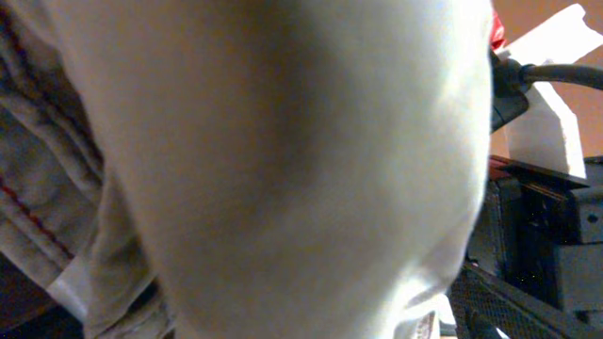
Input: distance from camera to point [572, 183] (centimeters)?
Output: 12.1cm
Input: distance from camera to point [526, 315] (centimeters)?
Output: 6.4cm
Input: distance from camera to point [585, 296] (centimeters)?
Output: 11.7cm
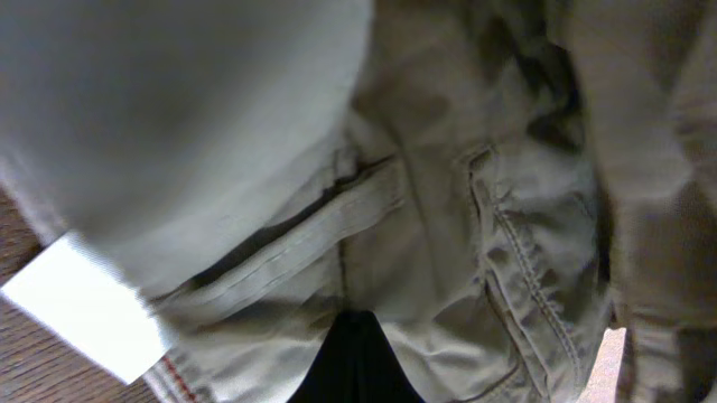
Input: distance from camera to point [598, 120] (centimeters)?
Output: 17.0cm
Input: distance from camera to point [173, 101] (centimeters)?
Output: 9.6cm
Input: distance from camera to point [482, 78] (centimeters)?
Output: 14.4cm
